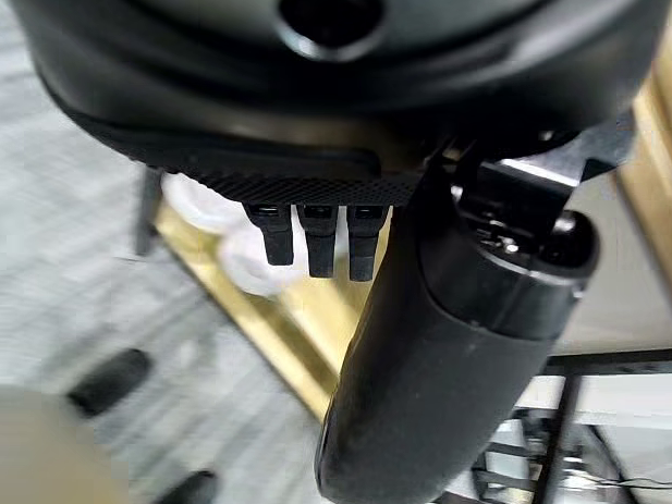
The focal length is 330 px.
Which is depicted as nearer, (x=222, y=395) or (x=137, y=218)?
(x=137, y=218)

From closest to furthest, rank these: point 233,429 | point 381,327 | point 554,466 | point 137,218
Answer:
point 381,327 → point 554,466 → point 137,218 → point 233,429

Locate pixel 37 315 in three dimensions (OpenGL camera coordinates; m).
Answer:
(-0.445, -0.095, -0.509)

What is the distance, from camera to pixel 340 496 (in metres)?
0.097

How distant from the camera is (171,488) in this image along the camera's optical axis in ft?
1.758

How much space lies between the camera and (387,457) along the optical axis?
8.0 centimetres

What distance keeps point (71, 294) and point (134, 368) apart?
6.00 inches

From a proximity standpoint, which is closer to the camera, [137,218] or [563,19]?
[563,19]

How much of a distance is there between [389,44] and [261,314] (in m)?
0.592

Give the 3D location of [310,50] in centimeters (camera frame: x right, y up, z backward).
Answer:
(-0.3, 2.6, -4.4)

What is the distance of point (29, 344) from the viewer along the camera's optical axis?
1.625 feet

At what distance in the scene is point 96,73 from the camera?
4.8 cm

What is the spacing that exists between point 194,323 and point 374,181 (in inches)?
25.28

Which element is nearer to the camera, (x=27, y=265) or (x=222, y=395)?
(x=27, y=265)

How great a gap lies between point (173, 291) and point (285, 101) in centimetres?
65.2

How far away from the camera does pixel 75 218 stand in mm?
567

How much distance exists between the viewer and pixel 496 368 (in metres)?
0.061

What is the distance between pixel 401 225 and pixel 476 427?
48mm

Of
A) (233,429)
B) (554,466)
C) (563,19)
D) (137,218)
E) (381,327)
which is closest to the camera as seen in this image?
(563,19)

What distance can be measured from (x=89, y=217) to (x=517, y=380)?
68.8cm

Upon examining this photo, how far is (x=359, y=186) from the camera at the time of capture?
0.072 m

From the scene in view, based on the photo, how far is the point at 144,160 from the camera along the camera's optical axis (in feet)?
0.207

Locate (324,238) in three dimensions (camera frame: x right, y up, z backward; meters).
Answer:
(-0.005, 0.006, -0.156)
